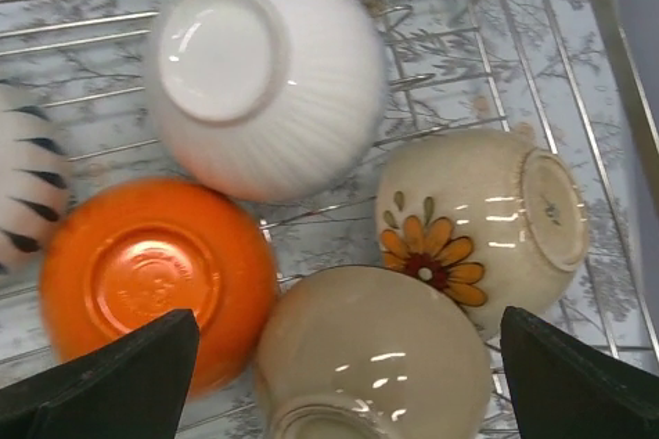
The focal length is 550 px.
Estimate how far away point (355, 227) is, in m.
0.341
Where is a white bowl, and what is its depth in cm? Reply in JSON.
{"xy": [266, 85], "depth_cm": 21.2}
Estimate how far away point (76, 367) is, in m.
0.099
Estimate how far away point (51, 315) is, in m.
0.237
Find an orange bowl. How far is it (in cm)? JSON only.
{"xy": [155, 245], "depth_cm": 22.9}
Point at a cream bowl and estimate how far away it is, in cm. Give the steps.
Location: (479, 209)
Edges: (392, 153), (569, 283)
Size in pixels = sqrt((569 - 392)^2 + (283 - 153)^2) = 220 px
Real size ≈ 10.4 cm
Distance from the camera = focal length * real size / size in pixels = 550 * 10.4 / 220 = 26.0 cm
